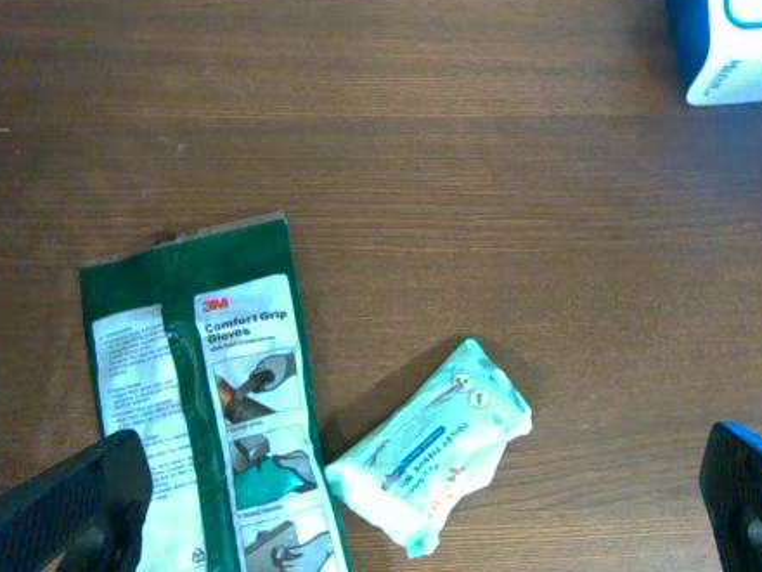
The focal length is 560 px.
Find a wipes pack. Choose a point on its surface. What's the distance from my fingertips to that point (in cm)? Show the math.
Where the fingertips would meet: pixel (424, 460), depth ~ 9.5 cm
Wipes pack: pixel (421, 461), depth ~ 31.8 cm
Ahead = object depth - fingertip depth = 31.8 - 9.5 = 22.3 cm
Right of the fingertips ~ -0.4 cm
Down from the fingertips ~ 8.0 cm
Distance = sqrt(ahead**2 + right**2 + down**2) = sqrt(22.3**2 + (-0.4)**2 + 8.0**2) = 23.7 cm
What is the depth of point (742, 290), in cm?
39.6
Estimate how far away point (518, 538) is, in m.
0.35
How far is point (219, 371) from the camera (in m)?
0.34
